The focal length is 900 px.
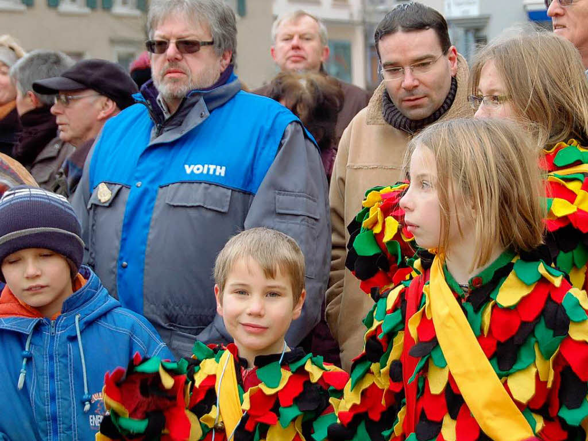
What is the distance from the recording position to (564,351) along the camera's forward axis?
2.30 m

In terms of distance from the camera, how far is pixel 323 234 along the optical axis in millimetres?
3619

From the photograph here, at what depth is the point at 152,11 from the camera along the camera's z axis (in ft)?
13.0

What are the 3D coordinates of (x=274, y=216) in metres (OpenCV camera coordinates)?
(-0.08, -0.02, 3.52)

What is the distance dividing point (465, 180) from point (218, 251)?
142cm

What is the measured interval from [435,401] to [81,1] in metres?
21.5

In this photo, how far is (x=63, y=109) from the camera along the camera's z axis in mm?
4992

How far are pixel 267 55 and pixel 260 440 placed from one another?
2366 cm

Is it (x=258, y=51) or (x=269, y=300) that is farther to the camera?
(x=258, y=51)

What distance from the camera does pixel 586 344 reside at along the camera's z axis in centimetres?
229

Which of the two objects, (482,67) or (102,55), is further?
(102,55)

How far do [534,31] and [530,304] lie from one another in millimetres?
993

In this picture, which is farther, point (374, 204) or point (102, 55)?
point (102, 55)

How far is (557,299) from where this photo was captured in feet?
7.66

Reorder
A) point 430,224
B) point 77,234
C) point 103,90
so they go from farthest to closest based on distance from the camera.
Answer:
1. point 103,90
2. point 77,234
3. point 430,224

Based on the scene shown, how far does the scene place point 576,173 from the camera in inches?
104

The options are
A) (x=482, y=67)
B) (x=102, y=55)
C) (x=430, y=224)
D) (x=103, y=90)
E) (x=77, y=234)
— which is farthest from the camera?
(x=102, y=55)

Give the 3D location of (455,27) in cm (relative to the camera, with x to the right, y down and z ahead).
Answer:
(345, -411, 1922)

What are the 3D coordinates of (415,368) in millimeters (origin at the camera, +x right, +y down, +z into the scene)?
(336, 411, 2492)

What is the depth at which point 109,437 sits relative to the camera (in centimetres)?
268

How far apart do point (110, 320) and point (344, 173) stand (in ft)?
4.09

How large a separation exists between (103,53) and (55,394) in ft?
66.7

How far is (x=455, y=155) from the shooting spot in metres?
2.41
